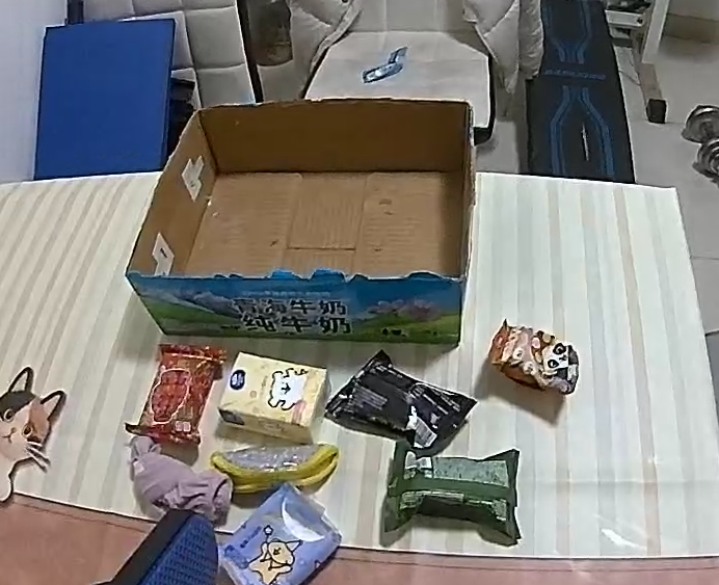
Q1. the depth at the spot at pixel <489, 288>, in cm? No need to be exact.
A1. 66

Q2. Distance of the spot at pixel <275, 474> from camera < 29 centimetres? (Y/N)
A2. N.

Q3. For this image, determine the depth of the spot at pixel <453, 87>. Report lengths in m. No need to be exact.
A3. 1.33

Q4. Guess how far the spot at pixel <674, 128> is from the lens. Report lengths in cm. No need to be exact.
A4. 178

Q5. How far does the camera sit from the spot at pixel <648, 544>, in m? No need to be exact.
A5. 0.49

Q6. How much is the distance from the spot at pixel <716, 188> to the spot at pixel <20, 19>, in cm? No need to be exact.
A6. 179

